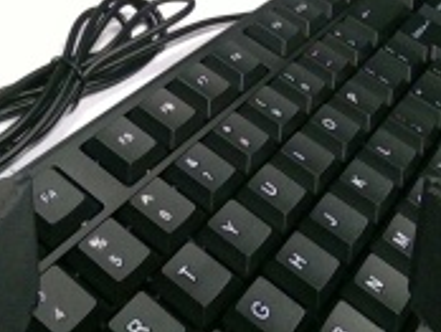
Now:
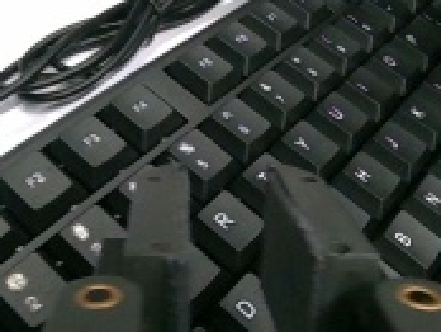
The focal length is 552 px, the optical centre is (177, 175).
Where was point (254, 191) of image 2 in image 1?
[175, 289]
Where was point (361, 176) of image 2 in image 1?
[295, 262]
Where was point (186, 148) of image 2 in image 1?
[98, 242]
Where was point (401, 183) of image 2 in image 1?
[341, 266]
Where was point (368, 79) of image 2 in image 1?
[305, 146]
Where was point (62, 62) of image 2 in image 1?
out of view
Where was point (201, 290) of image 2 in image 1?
out of view
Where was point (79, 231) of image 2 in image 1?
out of view
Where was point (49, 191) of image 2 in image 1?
out of view
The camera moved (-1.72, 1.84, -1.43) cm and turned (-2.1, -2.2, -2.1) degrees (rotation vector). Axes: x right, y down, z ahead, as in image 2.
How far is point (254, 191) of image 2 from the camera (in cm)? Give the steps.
Same point in image 1: (175, 289)
Lens distortion: small
With the camera's turn undone = (175, 289) rotated by (2.1, 2.2, 2.1) degrees = (192, 268)
Disparity in y = 268 - 191 = 77 px
Pixels from centre = 268 - 175 = 93 px
Depth = (focal length * move down - pixels from centre * move ahead) / disparity = (552 * 1.84 - 93 * (-1.43)) / 77 = (1015.68 - (-132.99)) / 77 = 1148.67 / 77 = 14.9 cm
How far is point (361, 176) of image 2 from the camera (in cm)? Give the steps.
Same point in image 1: (295, 262)
Lens distortion: small
With the camera's turn undone = (295, 262) rotated by (2.1, 2.2, 2.1) degrees = (314, 247)
Disparity in y = 247 - 176 = 71 px
Pixels from centre = 247 - 175 = 72 px
Depth = (focal length * move down - pixels from centre * move ahead) / disparity = (552 * 1.84 - 72 * (-1.43)) / 71 = (1015.68 - (-102.96)) / 71 = 1118.64 / 71 = 15.8 cm
